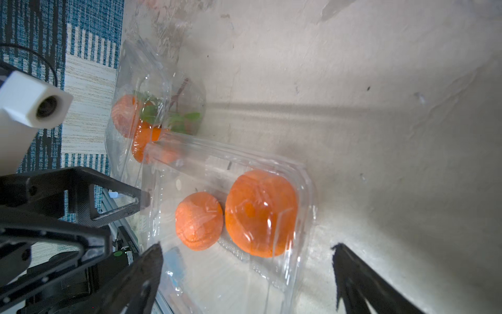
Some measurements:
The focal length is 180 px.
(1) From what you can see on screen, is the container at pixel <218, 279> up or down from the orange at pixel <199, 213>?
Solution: down
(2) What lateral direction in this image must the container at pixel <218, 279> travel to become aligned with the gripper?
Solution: right
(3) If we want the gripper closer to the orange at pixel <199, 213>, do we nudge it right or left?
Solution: left
